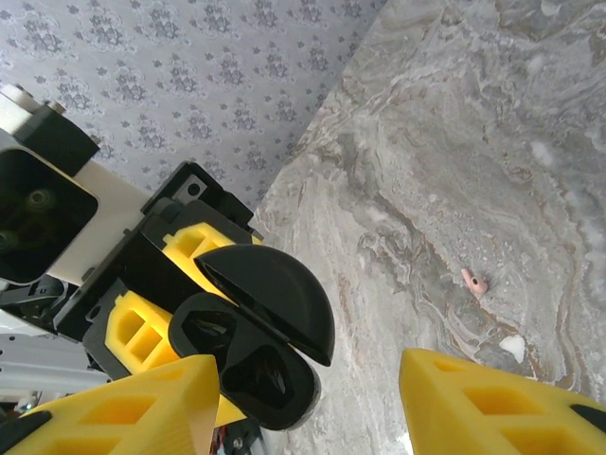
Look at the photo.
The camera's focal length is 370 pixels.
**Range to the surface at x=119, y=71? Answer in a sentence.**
The range from the camera to the surface at x=119, y=71 is 59.8 centimeters.

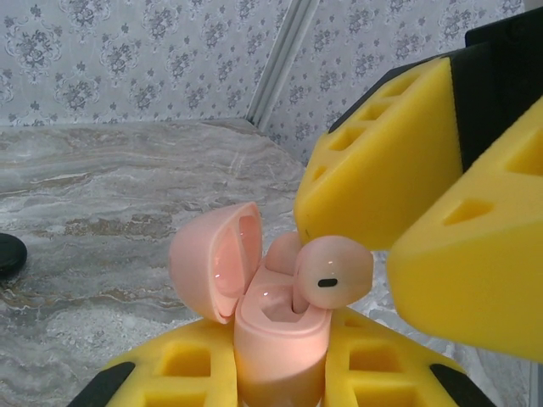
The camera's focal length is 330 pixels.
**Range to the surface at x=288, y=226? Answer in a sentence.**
The range from the camera to the surface at x=288, y=226 is 53.2 centimeters.

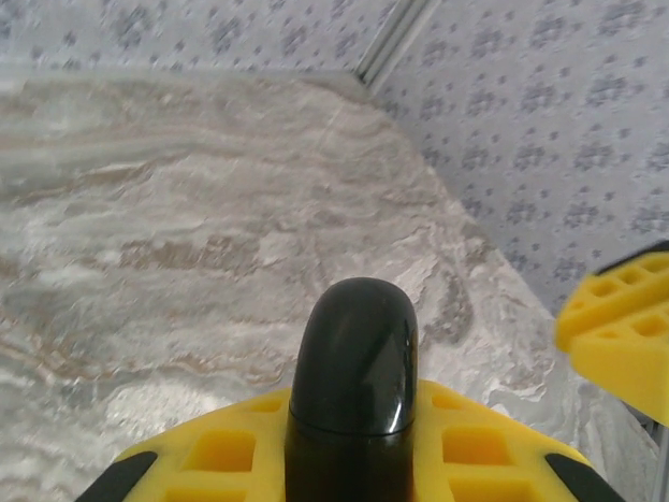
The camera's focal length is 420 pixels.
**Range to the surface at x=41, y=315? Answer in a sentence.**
The range from the camera to the surface at x=41, y=315 is 27.6 centimeters.

